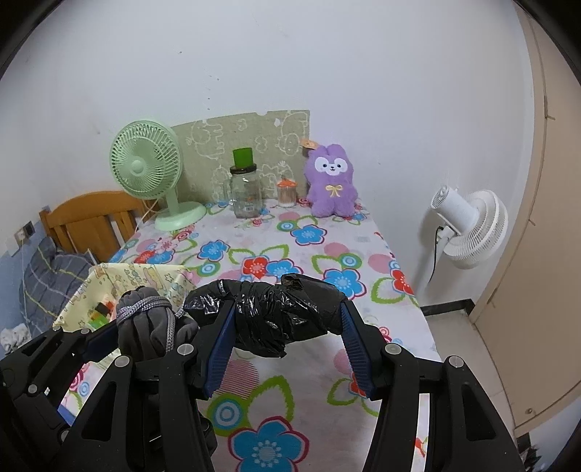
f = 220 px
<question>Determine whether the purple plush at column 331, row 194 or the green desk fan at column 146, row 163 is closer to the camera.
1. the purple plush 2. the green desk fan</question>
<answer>2</answer>
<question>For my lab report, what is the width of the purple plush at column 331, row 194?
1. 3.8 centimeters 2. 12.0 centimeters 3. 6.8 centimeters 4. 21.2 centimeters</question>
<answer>2</answer>
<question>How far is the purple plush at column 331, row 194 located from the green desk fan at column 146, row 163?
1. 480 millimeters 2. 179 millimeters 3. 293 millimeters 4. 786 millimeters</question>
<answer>1</answer>
